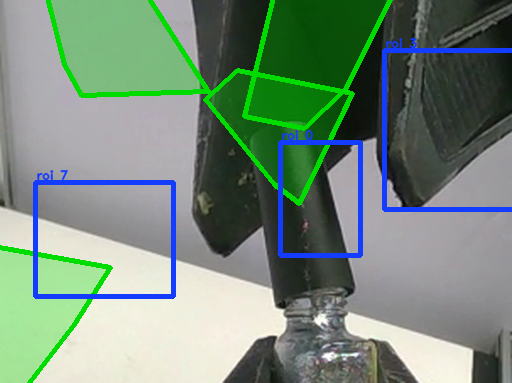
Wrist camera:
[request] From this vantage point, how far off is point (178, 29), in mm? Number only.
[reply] 808
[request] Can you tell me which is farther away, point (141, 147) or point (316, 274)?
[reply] point (141, 147)
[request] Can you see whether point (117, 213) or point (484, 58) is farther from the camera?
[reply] point (117, 213)
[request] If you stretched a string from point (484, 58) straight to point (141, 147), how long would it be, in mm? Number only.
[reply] 769
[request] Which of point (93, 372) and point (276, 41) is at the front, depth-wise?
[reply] point (276, 41)
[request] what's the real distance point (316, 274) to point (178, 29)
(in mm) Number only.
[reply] 717
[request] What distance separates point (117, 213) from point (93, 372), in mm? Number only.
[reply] 303
